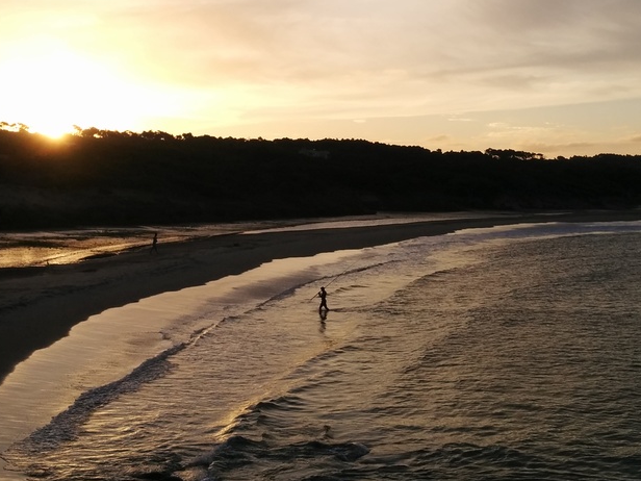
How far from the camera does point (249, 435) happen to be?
1563 centimetres

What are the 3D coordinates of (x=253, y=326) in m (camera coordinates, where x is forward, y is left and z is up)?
(26.80, 2.12, -2.72)

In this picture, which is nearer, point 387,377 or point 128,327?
point 387,377

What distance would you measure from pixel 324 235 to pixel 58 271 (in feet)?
85.5

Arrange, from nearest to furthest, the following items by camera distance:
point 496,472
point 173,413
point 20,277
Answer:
point 496,472 < point 173,413 < point 20,277

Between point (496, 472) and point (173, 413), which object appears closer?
point (496, 472)

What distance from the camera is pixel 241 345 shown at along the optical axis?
23.9m

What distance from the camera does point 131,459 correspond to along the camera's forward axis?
14.2 metres

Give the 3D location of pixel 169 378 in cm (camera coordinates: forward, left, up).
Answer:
(1970, 351, -319)

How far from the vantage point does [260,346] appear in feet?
78.4

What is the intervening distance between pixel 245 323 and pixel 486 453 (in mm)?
13524

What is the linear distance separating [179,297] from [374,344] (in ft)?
31.7

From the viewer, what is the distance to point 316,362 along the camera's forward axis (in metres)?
21.8

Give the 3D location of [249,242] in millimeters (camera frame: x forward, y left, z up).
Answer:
(51123, 4350, -64)

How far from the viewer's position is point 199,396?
722 inches

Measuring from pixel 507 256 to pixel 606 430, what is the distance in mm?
32114

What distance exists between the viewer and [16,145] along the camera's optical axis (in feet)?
255

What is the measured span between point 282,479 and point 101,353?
9374mm

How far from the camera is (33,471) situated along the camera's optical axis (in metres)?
13.3

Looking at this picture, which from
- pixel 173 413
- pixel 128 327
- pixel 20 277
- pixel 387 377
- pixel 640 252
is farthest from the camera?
pixel 640 252

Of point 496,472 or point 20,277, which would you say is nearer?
point 496,472

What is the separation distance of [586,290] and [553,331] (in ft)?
30.3

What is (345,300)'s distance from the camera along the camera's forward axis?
32.2 m
